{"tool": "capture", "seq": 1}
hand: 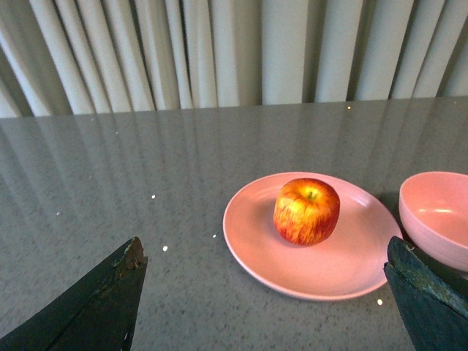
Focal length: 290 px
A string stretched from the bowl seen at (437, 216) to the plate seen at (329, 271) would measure 0.172 m.
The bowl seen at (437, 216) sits 0.359 m from the camera.
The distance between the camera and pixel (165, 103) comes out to 0.677 m.
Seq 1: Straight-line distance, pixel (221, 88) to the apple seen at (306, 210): 0.465 m.
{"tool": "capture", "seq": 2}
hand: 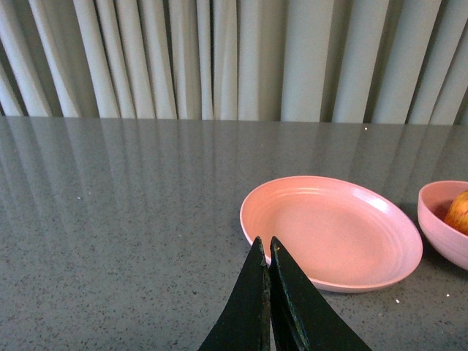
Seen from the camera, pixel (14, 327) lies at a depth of 0.238 m.
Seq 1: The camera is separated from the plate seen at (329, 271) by 0.301 m.
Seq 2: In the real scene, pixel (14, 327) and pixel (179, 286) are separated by 0.136 m, point to point.
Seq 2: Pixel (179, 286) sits 0.277 m from the camera.
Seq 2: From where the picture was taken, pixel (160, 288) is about 0.274 m away.
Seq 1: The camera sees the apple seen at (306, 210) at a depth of 0.290 m.
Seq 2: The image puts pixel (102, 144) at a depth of 0.579 m.
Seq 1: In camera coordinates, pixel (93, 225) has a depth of 0.371 m.
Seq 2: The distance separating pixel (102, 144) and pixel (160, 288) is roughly 0.400 m.
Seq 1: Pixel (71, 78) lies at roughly 0.628 m from the camera.
